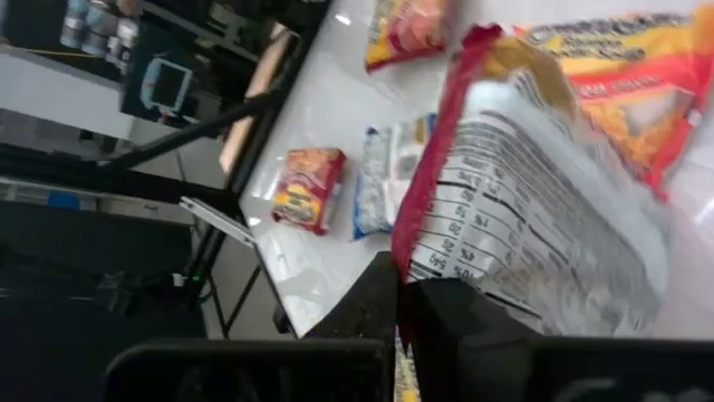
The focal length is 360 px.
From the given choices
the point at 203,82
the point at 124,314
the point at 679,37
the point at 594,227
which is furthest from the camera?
the point at 203,82

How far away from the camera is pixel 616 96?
232 millimetres

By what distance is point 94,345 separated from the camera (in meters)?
2.191

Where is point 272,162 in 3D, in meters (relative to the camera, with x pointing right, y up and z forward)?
(-0.148, 0.071, 0.625)

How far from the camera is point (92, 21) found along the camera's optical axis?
2.027 metres

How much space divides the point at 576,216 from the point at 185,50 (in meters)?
2.658

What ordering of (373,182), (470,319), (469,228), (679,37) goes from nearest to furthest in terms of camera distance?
(470,319), (469,228), (679,37), (373,182)

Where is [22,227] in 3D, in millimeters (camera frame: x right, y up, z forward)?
(-2319, -164, 2476)

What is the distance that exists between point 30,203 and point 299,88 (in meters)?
3.129

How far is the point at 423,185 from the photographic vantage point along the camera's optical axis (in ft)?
0.321

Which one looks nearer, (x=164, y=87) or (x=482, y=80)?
(x=482, y=80)

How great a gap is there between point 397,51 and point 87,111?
5030 mm

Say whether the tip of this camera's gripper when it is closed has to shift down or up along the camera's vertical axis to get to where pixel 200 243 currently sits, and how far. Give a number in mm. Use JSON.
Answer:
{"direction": "down", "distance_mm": 69}

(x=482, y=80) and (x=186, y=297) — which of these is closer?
(x=482, y=80)

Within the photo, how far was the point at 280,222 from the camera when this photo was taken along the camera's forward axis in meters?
0.567

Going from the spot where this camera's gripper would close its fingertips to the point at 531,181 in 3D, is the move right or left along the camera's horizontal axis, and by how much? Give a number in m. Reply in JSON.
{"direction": "right", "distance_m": 0.038}

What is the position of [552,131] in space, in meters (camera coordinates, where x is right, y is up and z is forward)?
(0.058, 0.022, 0.108)

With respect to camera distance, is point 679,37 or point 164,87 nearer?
point 679,37

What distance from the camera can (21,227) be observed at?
97.28 inches

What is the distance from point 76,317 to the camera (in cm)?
225.1

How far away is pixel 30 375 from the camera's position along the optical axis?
1935 mm

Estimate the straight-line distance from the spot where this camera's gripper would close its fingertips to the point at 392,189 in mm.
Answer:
253

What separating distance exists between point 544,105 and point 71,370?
2.753 meters

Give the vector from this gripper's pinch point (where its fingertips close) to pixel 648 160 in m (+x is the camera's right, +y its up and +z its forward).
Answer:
(0.165, 0.045, 0.107)

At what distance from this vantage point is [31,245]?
2399mm

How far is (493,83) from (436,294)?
0.060m

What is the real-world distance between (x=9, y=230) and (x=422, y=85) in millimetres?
3152
